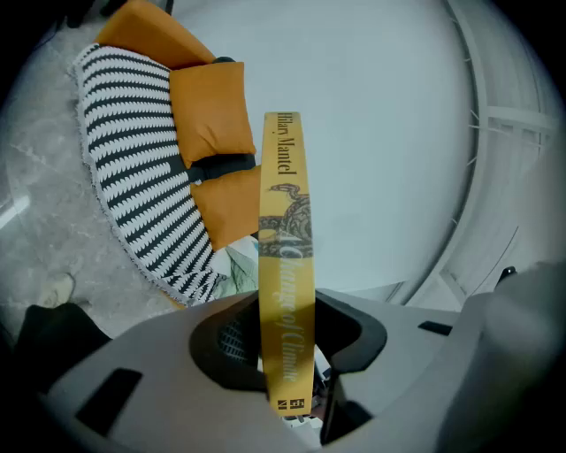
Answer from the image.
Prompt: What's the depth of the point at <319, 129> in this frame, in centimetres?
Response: 62.0 centimetres

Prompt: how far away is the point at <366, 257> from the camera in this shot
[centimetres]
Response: 108.9 centimetres

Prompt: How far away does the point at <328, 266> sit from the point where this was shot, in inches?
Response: 46.7 inches

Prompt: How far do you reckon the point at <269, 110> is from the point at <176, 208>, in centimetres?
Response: 66.3 centimetres

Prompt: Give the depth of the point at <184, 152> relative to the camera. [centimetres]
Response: 42.5 centimetres

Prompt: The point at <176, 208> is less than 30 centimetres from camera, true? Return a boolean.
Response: false

